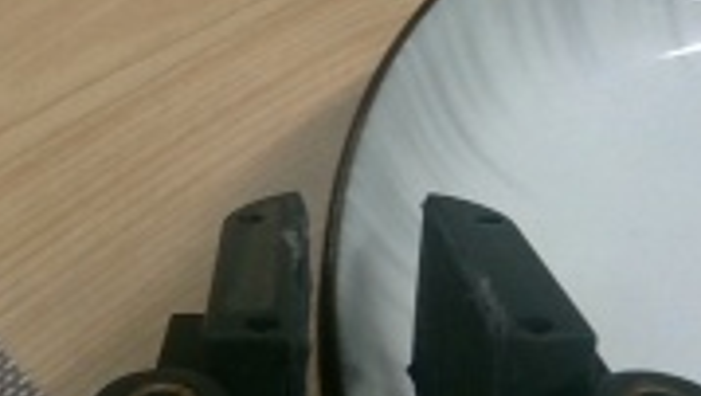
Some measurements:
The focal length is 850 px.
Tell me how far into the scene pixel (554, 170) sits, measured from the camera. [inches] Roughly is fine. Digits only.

6

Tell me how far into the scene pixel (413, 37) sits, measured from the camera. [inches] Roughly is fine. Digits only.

5

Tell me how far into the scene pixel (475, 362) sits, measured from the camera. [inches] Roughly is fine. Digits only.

3

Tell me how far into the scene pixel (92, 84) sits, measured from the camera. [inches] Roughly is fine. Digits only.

7

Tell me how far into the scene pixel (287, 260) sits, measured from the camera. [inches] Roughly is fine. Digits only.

4

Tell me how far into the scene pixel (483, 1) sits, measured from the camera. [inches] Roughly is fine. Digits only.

6

